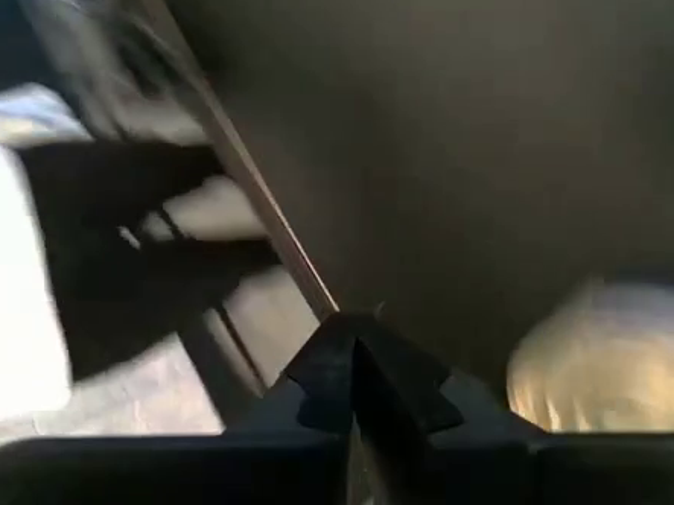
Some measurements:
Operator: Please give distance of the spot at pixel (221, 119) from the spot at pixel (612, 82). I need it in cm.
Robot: Approx. 21.9 cm
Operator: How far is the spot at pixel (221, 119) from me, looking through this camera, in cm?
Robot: Approx. 31.2 cm
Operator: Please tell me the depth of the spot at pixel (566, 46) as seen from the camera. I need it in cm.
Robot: Approx. 18.4 cm
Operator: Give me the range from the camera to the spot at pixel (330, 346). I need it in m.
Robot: Approx. 0.085 m
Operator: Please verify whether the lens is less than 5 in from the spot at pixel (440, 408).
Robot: Yes
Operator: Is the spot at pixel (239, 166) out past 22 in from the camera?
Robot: No
